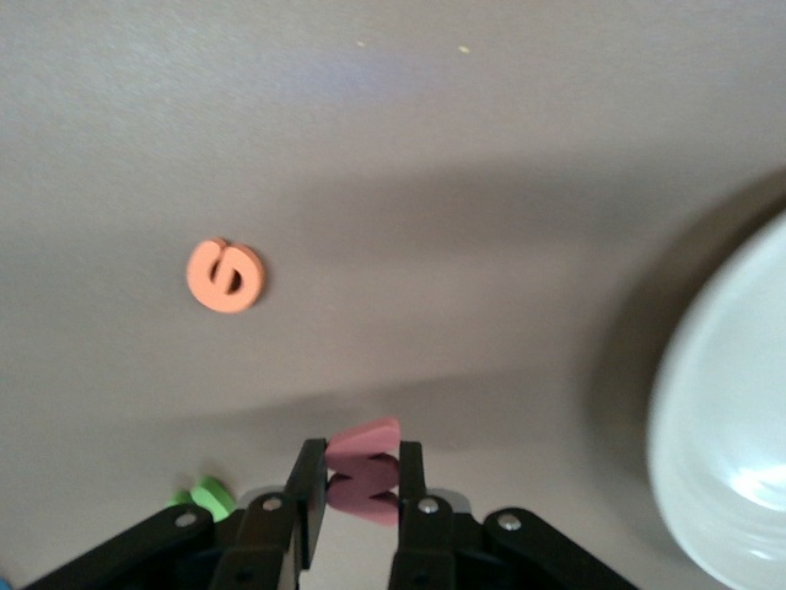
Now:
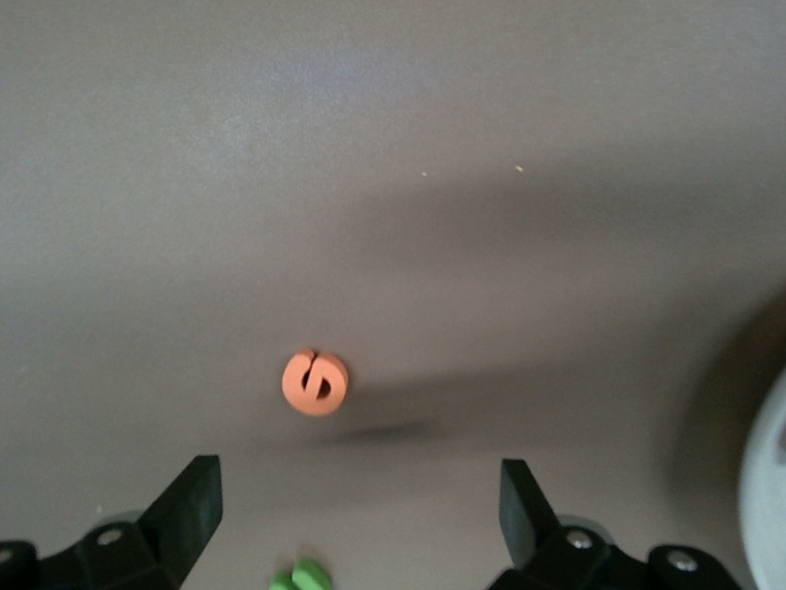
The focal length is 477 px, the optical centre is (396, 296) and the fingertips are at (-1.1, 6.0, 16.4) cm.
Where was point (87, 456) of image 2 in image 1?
out of view
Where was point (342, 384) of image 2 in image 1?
[256, 280]
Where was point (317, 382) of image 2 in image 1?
[227, 274]
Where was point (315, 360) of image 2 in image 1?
[226, 249]
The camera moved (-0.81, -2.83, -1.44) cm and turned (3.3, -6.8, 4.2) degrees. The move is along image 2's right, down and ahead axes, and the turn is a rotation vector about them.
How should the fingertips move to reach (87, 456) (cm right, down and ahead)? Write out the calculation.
Match in image 1: out of view, so can't triangulate
Depth by eye ≈ 21.5 cm
Right of the camera ≈ -14.1 cm
Down from the camera ≈ 7.3 cm
Offset = (right, down, depth) - fingertips = (-14.1, 7.3, 21.5) - (-1.1, 6.0, 16.4) = (-13.0, 1.3, 5.1) cm
Between the fingers? no
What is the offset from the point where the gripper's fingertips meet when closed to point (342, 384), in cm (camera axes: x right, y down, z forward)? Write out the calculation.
Match in image 1: (256, 280)
Lens distortion: small
Without the rotation = (256, 280) rotated by (-3.3, 6.8, -4.2) degrees = (316, 316)
Parallax in y = 316 - 384 = -68 px
Pixels from centre = 316 - 296 = 20 px
Depth = (focal length · move down - pixels from centre · move ahead) / parallax = (477 · (-2.83) - 20 · (-1.44)) / (-68) = (-1349.91 - (-28.8)) / (-68) = -1321.11 / (-68) = 19.4 cm
Right of the camera = (x - centre x) · depth / focal length = (342 - 396) · 19.4 / 477 = -2.2 cm
Down from the camera = (y - centre y) · depth / focal length = (384 - 296) · 19.4 / 477 = 3.6 cm
Offset = (right, down, depth) - fingertips = (-2.2, 3.6, 19.4) - (-1.1, 6.0, 16.4) = (-1.1, -2.4, 3.0) cm
Between the fingers? no
